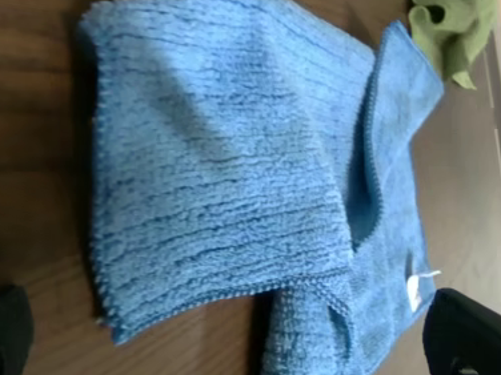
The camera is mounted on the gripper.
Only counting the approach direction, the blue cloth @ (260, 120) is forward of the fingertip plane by 7 cm.
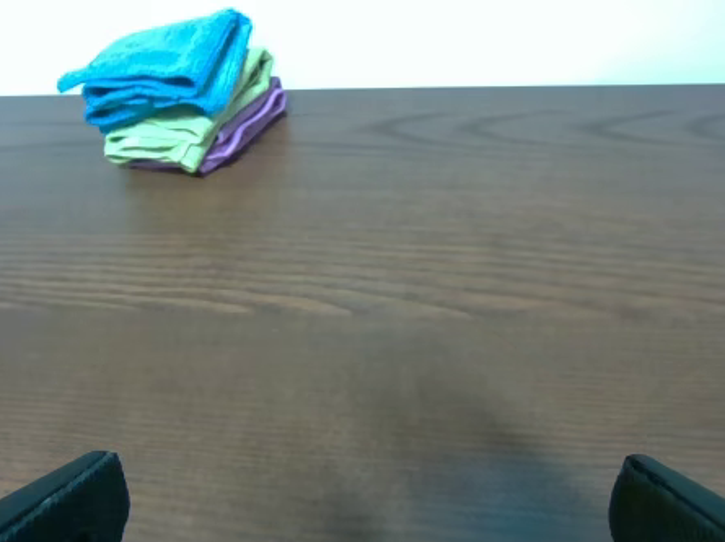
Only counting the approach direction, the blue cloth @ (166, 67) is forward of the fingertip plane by 37 cm.
